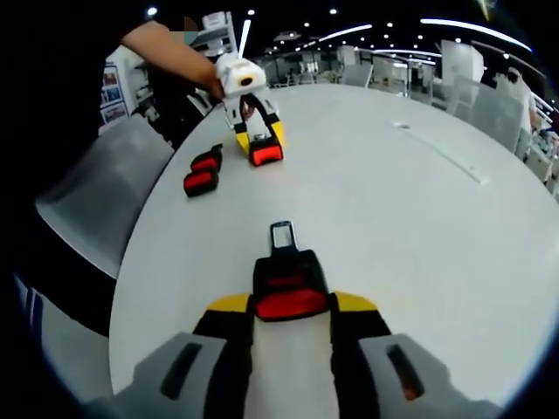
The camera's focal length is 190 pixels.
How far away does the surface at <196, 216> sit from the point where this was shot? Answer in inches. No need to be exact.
9
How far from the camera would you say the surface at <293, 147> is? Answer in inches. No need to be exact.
13
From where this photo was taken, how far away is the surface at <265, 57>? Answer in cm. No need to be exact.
449
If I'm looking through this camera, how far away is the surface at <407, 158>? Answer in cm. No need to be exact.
25
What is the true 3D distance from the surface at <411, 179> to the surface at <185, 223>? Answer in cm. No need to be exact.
31
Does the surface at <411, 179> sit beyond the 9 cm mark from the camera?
Yes
